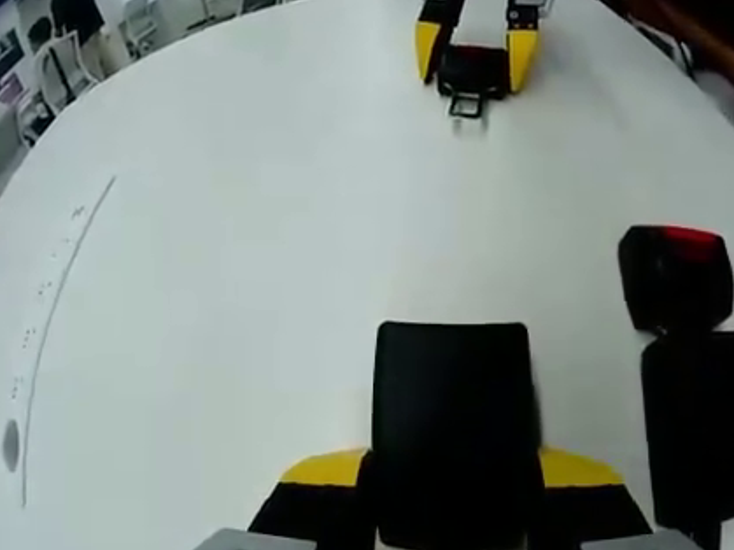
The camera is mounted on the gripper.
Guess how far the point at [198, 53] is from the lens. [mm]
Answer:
Roughly 447 millimeters.
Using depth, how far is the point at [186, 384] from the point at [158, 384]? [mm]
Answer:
Roughly 20 millimeters.
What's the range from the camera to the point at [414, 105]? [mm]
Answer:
Roughly 237 millimeters.
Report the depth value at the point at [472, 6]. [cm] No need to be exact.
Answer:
Roughly 35 centimeters.
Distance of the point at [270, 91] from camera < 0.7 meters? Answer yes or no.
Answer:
Yes.
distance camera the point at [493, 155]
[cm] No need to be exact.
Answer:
Roughly 20 centimeters.
